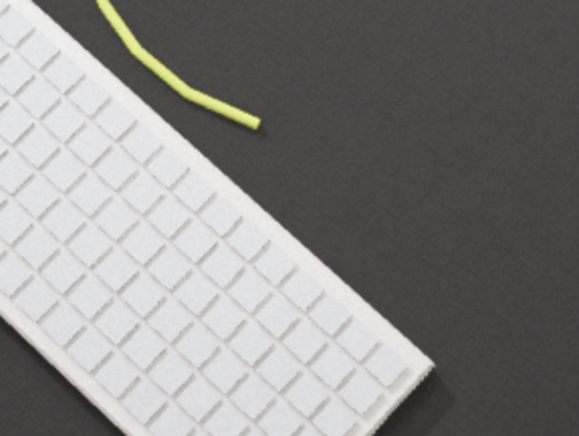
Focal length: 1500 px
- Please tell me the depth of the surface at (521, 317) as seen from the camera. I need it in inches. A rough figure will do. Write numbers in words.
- Thirty inches
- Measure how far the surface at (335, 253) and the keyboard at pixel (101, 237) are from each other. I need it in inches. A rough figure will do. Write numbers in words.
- Five inches
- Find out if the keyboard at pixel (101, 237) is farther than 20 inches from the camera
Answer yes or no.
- Yes
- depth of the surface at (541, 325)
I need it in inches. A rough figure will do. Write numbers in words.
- Thirty inches
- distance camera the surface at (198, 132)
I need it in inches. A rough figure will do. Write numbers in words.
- Thirty-one inches
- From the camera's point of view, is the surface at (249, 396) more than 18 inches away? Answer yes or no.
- Yes
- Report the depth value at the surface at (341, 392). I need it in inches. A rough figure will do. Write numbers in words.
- Twenty-nine inches
